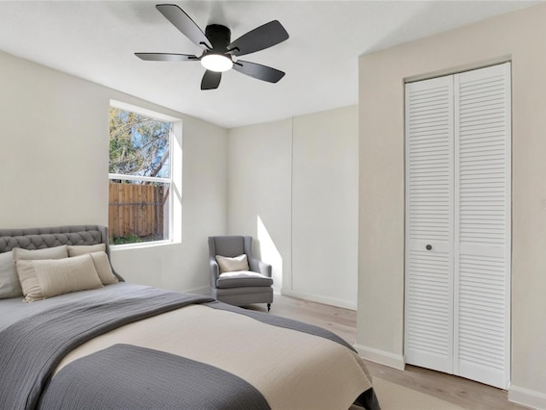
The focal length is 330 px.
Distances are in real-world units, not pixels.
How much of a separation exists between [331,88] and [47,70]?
2.89 m

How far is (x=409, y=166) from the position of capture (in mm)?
2783

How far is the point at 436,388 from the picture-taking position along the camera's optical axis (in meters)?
2.41

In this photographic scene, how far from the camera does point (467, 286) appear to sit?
8.32 ft

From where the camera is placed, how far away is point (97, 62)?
9.94 feet

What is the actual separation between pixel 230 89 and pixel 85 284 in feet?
8.11

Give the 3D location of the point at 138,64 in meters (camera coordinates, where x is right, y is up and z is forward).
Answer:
(-1.27, 1.32, 3.09)

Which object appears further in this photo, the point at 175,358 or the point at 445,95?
the point at 445,95

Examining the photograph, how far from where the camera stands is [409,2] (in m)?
2.19

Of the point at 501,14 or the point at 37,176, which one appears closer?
the point at 501,14

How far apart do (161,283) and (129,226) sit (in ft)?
2.82

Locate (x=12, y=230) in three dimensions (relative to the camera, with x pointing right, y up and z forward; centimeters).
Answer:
(-229, -22, 285)

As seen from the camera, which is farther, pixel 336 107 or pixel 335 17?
pixel 336 107

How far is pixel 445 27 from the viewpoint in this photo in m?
2.51

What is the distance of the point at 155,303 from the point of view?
7.73 feet

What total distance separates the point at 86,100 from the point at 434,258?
12.3ft

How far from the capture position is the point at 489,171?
8.06 ft

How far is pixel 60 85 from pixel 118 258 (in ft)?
6.33

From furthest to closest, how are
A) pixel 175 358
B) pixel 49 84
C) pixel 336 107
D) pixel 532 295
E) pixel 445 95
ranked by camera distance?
pixel 336 107
pixel 49 84
pixel 445 95
pixel 532 295
pixel 175 358

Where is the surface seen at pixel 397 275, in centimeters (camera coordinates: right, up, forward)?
(104, -59, 276)

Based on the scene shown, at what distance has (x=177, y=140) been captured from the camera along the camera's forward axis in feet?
15.4

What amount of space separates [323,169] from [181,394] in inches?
143

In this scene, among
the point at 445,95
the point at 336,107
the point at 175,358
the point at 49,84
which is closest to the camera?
the point at 175,358
